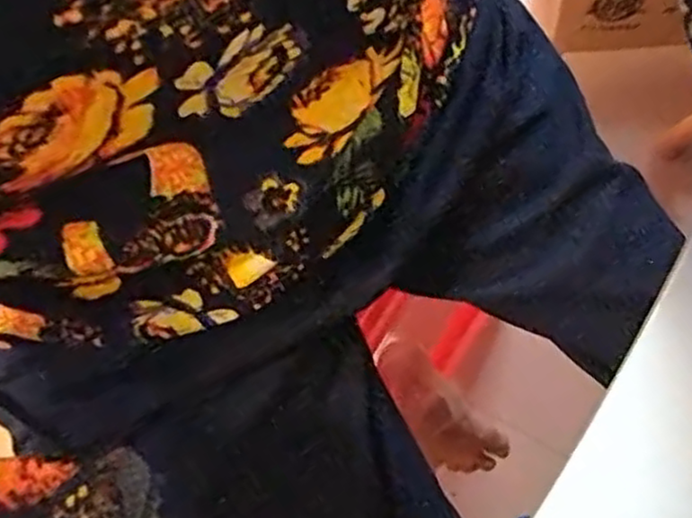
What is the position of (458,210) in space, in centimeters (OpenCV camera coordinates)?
(7.5, -3.1, 45.5)

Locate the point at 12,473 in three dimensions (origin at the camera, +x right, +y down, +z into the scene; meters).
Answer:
(-0.121, 0.081, 0.296)

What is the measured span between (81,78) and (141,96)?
2.8cm

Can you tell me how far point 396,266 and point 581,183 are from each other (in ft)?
0.433

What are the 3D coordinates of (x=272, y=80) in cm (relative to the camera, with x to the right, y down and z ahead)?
(-2.6, -7.1, 29.6)

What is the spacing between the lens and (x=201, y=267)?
0.370 m

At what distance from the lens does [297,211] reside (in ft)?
1.082

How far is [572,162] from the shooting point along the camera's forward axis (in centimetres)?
44.1

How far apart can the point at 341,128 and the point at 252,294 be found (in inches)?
3.96

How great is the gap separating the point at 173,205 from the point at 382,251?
0.564 feet

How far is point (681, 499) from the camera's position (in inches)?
10.11

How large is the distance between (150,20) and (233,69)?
0.152 feet

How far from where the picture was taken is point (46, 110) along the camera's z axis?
0.803ft

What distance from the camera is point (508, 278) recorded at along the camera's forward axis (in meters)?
0.462

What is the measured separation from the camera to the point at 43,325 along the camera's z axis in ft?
1.299

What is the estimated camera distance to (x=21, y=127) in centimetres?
24.4

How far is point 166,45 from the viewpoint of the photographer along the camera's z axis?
24.5cm
